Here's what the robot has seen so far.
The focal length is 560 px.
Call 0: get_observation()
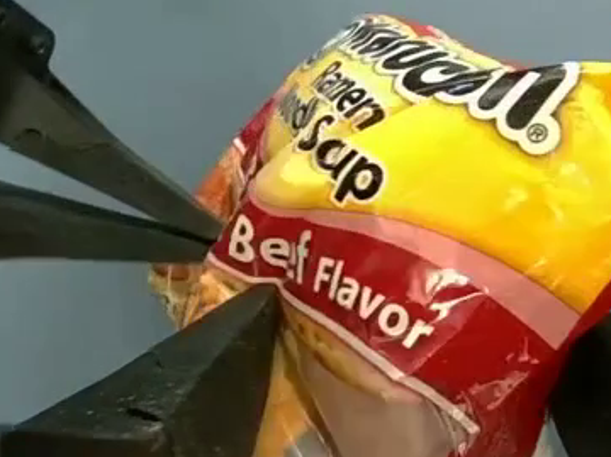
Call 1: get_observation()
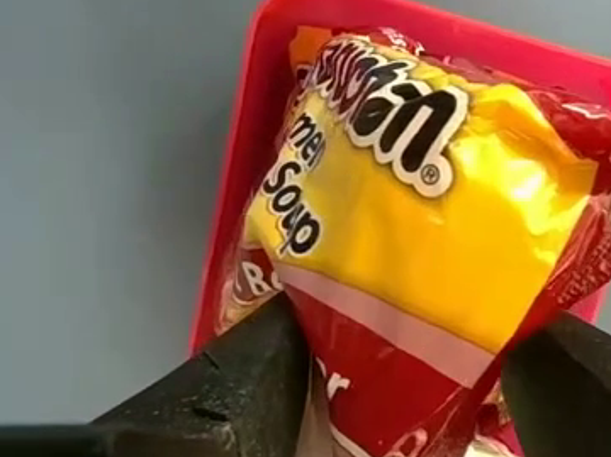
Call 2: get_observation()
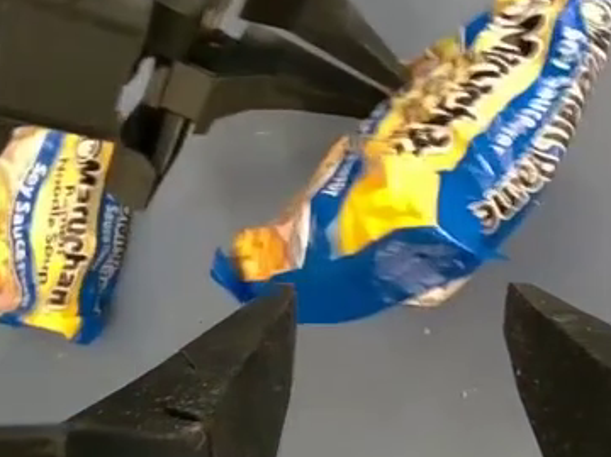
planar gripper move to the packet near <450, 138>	0.010 meters to the right / 0.029 meters up.
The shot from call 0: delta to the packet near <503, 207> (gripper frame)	0.010 meters to the right / 0.029 meters up / 0.018 meters back.
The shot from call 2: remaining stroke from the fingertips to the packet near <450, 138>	0.031 meters.
